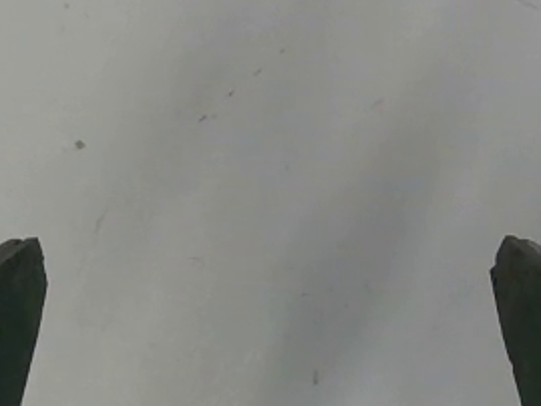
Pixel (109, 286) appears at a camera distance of 334 millimetres.
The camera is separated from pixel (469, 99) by 326 millimetres.
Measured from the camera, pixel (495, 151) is 321 millimetres away.
